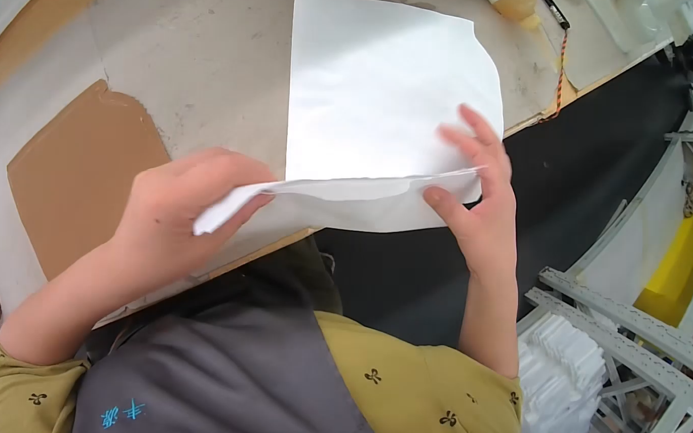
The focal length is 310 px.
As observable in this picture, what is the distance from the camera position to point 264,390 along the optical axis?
0.199m

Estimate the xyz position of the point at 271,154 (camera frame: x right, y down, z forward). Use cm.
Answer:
(-6.7, -5.6, 27.3)

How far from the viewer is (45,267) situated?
9.64 inches

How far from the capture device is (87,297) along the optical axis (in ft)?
0.538

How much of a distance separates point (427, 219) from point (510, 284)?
0.374 ft

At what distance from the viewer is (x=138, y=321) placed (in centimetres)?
30.9

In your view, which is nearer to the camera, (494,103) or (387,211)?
(387,211)

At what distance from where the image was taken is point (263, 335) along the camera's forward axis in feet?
0.828

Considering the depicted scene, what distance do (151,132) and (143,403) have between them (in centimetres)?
24.3

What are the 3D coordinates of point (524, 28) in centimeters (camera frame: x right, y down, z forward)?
(22.5, -21.5, 27.9)

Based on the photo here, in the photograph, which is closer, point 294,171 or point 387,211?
point 387,211

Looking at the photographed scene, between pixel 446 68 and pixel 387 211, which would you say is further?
pixel 446 68

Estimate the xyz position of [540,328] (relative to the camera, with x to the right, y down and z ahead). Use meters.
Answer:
(0.809, 0.446, 1.035)

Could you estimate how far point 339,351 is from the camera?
0.808ft

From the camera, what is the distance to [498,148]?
0.851 ft

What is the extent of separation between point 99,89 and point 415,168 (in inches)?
13.43

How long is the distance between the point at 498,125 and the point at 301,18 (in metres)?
0.230

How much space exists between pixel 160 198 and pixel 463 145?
0.783 ft

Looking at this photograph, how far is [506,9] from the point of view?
271mm

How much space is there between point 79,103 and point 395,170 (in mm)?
346

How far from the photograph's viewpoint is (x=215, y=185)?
160 millimetres
